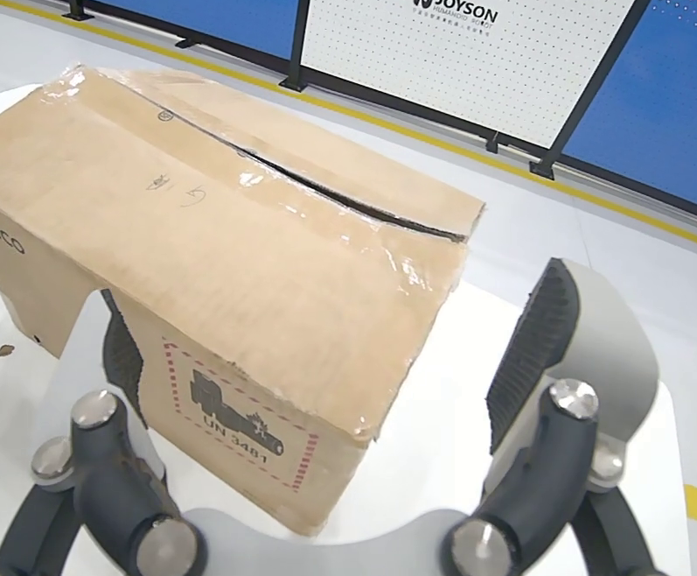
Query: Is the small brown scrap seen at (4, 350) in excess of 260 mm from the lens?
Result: Yes
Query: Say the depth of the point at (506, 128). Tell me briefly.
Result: Estimated at 2189 mm.
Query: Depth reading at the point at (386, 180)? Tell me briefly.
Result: Roughly 338 mm from the viewpoint.
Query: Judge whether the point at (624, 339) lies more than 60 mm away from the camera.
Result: Yes
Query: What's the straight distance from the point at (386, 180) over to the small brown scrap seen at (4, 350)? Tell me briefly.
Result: ~340 mm
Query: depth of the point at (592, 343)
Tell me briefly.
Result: Roughly 83 mm.
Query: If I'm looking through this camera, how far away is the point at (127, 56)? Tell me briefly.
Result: Close to 2031 mm.
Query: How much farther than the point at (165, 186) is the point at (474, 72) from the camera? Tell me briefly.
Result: Around 1800 mm deeper.
